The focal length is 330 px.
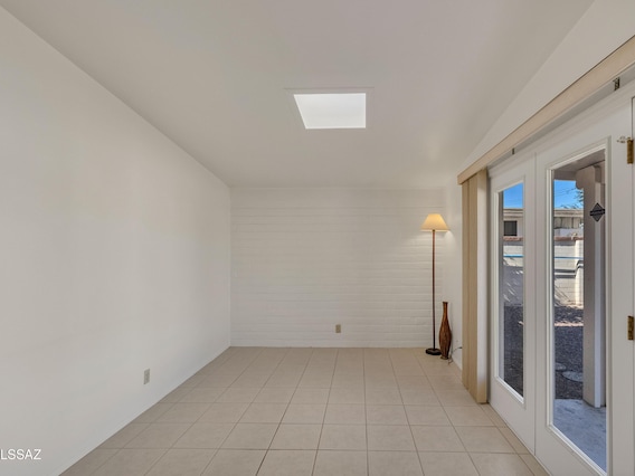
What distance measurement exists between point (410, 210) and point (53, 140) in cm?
425

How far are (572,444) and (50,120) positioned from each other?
346cm

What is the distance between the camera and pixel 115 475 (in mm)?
1949

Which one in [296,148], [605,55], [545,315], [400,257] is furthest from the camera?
[400,257]

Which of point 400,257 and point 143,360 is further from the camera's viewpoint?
point 400,257

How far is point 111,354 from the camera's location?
230 cm

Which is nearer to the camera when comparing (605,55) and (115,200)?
(605,55)

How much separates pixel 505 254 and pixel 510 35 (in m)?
1.75

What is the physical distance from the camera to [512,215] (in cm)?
270

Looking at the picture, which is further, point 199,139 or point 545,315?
point 199,139

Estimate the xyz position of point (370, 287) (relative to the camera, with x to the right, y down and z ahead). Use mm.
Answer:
(774, 735, 4912)

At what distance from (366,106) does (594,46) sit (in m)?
1.26

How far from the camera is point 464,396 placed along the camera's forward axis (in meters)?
3.20

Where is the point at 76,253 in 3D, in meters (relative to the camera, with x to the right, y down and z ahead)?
(-1.51, 0.09, 1.99)

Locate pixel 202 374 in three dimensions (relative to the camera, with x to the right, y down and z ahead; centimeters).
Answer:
(-130, 155, 367)

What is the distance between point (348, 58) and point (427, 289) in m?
3.80

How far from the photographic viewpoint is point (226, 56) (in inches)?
70.7

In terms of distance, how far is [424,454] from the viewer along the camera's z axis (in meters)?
2.27

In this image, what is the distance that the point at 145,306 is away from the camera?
2744 millimetres

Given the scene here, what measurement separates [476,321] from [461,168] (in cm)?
177

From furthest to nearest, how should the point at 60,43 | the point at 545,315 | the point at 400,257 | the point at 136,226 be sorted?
1. the point at 400,257
2. the point at 136,226
3. the point at 545,315
4. the point at 60,43

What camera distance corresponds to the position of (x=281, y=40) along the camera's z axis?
5.52 feet

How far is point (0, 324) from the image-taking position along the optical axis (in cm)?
151
